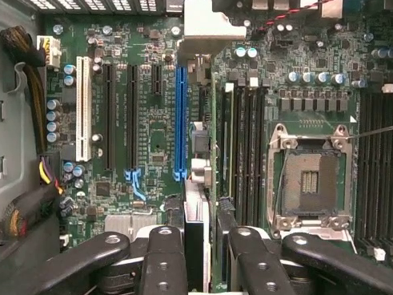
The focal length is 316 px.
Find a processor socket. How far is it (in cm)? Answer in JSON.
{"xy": [309, 178], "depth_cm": 27.8}
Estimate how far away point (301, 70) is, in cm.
27.5
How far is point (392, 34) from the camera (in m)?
0.278
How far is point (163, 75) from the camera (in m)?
0.271
